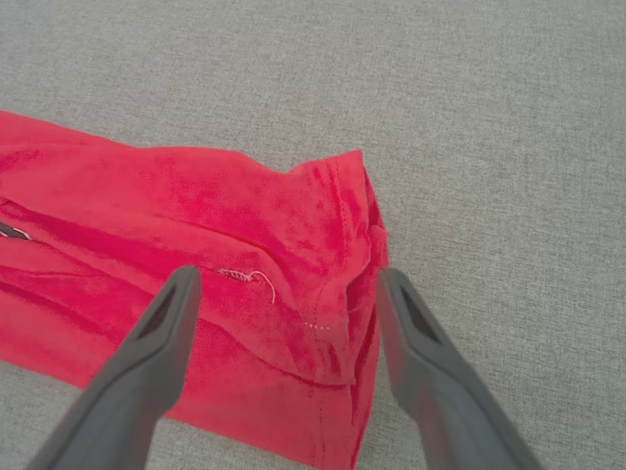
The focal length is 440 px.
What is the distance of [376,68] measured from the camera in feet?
0.955

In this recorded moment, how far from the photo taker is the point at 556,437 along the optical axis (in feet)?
0.657

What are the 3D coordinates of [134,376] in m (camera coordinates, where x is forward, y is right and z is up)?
(0.073, -0.030, -0.024)

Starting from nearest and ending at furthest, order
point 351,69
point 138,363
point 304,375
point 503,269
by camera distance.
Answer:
point 138,363
point 304,375
point 503,269
point 351,69

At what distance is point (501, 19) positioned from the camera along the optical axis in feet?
1.025

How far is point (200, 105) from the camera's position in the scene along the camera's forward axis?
0.933 feet

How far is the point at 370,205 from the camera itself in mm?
209

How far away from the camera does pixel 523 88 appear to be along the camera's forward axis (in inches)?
11.02

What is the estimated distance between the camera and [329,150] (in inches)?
10.40

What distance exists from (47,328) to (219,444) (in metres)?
0.102

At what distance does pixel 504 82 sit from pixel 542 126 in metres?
0.038

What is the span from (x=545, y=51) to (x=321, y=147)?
163mm

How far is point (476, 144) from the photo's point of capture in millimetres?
261

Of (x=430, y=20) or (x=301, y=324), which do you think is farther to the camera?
(x=430, y=20)

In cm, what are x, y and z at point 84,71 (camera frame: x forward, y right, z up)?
(30.5, -16.4, 11.7)

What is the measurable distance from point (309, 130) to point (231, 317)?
13.1 centimetres

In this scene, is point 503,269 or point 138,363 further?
point 503,269

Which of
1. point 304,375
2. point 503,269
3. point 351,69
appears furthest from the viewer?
point 351,69

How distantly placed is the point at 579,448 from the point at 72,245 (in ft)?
0.854

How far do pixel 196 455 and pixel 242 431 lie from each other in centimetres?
3.1

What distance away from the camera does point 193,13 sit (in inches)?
12.91

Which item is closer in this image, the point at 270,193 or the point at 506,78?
the point at 270,193

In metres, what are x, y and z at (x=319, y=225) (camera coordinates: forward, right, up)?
(0.204, 0.002, 0.005)
